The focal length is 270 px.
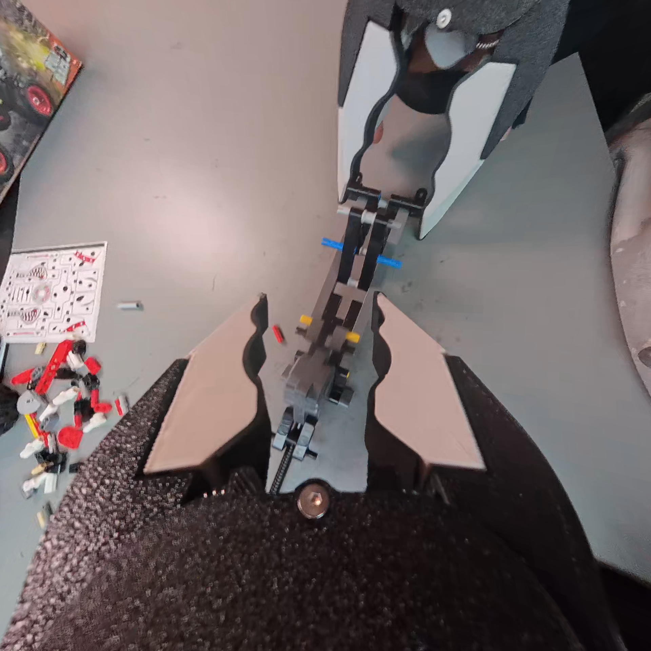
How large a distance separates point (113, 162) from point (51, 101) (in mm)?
127

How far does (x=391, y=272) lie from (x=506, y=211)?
0.10 m

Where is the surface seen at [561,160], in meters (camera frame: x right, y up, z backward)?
(0.177, 0.123, -0.204)

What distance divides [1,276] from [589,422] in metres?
0.57

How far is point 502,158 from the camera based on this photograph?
0.702 feet

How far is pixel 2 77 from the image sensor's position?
28.7 centimetres

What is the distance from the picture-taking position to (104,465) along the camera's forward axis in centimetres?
6.1

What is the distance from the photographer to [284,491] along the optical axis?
214 mm

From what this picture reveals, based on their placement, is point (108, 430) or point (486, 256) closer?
point (486, 256)

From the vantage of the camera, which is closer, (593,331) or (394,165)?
(593,331)

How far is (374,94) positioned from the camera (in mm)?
162

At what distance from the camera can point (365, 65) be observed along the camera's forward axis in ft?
0.51

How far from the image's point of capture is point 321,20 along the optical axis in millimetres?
272

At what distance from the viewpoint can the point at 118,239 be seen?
0.932ft

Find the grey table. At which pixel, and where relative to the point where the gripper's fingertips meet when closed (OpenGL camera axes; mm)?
(176,176), offset (-154, 139, -129)

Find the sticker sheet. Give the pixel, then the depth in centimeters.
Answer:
(49, 292), 29.1 centimeters

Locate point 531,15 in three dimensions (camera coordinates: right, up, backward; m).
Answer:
(0.089, 0.134, -0.118)

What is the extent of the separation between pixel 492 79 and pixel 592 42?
0.561ft

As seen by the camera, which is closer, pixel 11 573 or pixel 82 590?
pixel 82 590
